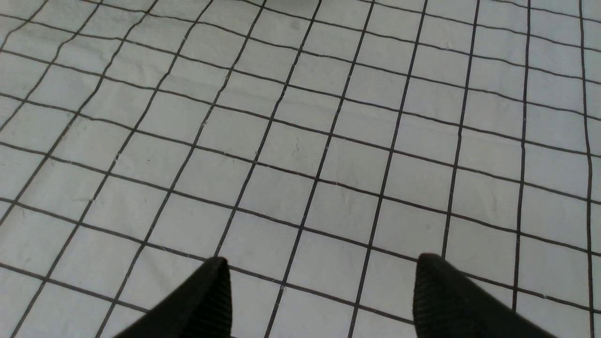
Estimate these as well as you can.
Q: Does point (42, 190) sit beyond the 0.47 metres mark from the camera? Yes or no?
A: No
Q: Quick one: depth of point (432, 89)? I need it in meters. Number only.
A: 0.358
Q: Of point (298, 205) and point (502, 34), which sits deeper in the scene?
A: point (502, 34)
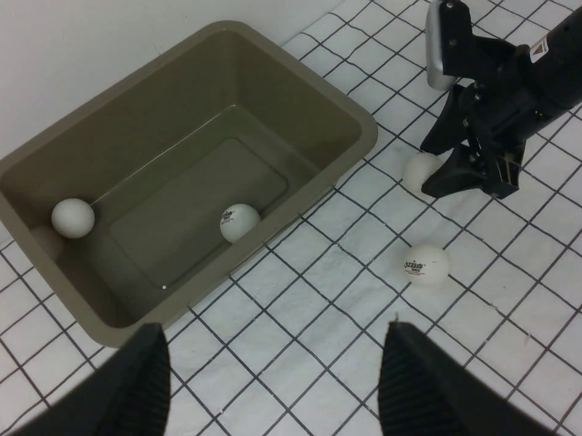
Q: Does point (398, 404) sit beyond the 0.05 metres mark from the camera? Yes or no?
A: Yes
Q: Quick one: depth of point (244, 155)? I need it in meters. Number only.
A: 0.600
Q: Of point (390, 128) and point (215, 378), which sits deeper in the scene?
A: point (390, 128)
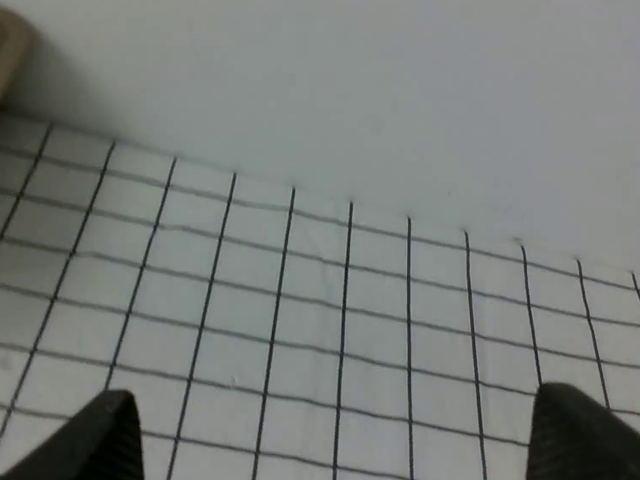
Q: Does point (470, 383) sit beyond the 1 metre mark from the camera? Yes or no?
A: No
Q: Quick one: depth of point (637, 5)? I need it in meters. Number only.
A: 0.482
Q: Of point (252, 247) and point (459, 36), which sits deeper in the scene?
A: point (252, 247)
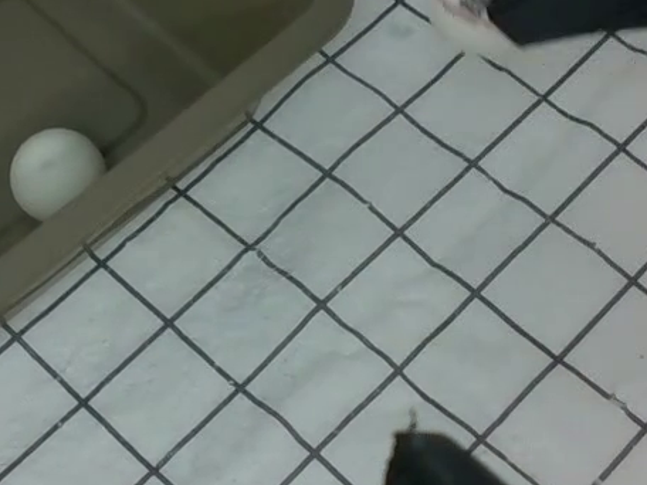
Q: Does point (109, 448) sit beyond the 1.1 metres mark from the camera? Yes or no?
A: No
Q: Quick one: depth of point (432, 169)? I need it in meters. Number only.
A: 0.562
